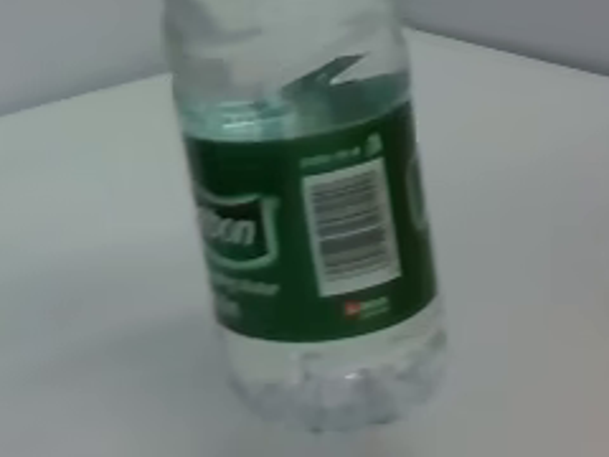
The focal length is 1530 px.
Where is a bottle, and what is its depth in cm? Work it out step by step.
Pixel: (285, 44)
Edge pixels: (175, 97), (408, 58)
Apparent span = sqrt((408 - 175)^2 + (97 - 58)^2) = 236 px
True span: about 6.1 cm
Depth = focal length * true span / apparent span = 1530 * 6.1 / 236 = 39.5 cm
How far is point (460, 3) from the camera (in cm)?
93.3
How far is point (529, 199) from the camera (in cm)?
66.4
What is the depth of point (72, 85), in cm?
97.3
